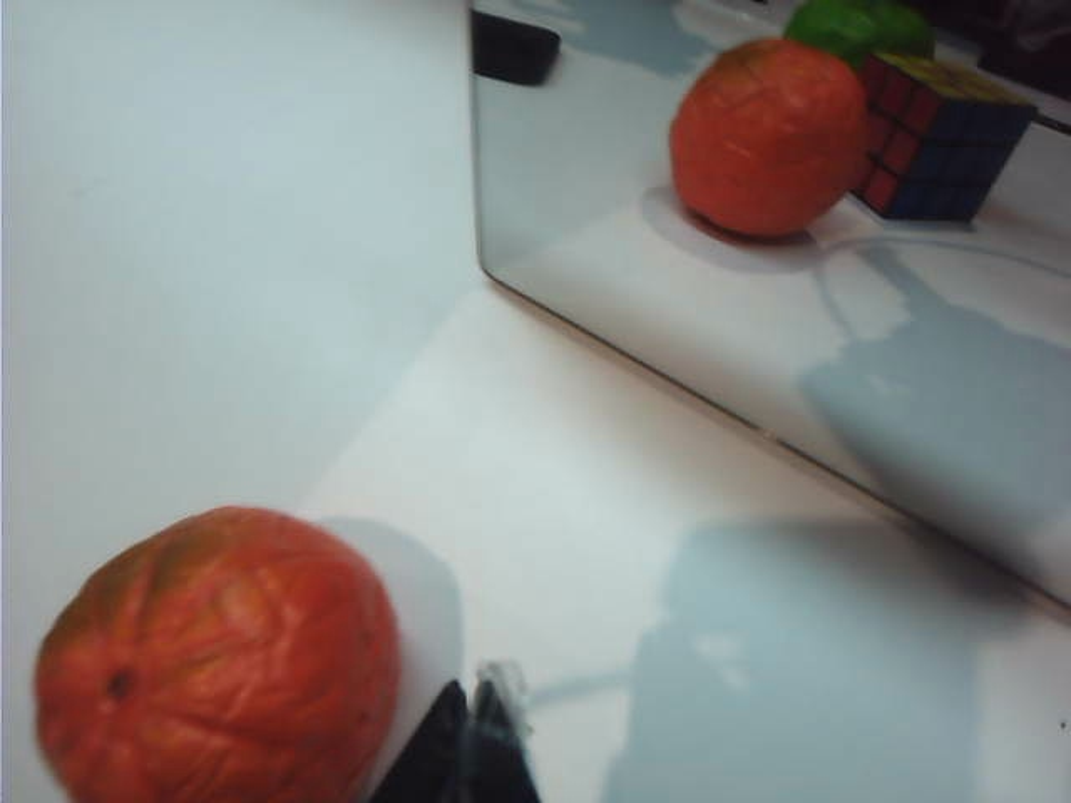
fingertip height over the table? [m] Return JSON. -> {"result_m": 0.107}
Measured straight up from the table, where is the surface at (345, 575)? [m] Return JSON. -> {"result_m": 0.054}
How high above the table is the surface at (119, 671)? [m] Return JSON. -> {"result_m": 0.070}
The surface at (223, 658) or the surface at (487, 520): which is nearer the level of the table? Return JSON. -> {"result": "surface at (487, 520)"}
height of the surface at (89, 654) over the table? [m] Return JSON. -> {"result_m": 0.069}
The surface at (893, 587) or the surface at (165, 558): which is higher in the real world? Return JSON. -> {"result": "surface at (165, 558)"}
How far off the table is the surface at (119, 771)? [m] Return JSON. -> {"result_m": 0.066}
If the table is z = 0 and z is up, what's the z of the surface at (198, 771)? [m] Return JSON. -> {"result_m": 0.065}
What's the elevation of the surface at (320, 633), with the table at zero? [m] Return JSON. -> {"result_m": 0.060}
